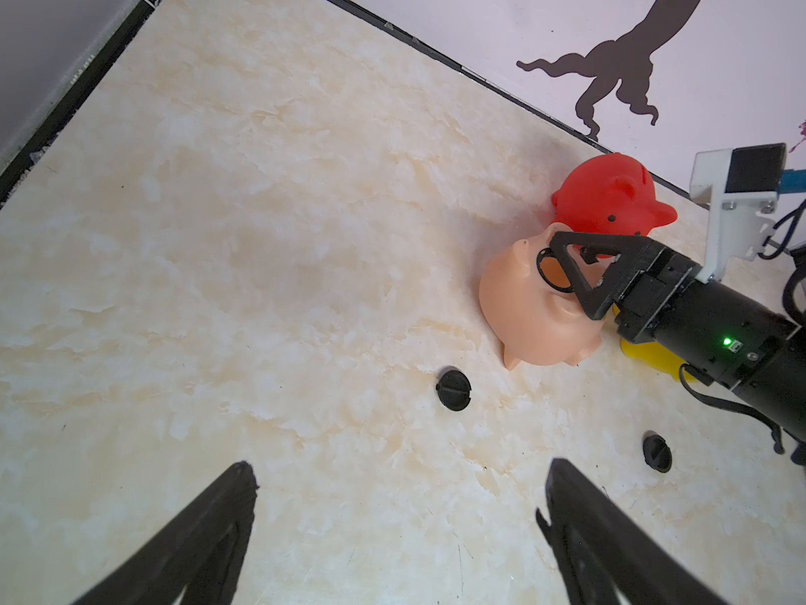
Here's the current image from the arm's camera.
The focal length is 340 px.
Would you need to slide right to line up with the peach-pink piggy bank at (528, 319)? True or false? true
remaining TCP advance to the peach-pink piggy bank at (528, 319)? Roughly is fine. around 188 millimeters
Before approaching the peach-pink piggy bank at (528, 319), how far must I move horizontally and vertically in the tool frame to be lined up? right by 114 millimeters, down by 65 millimeters
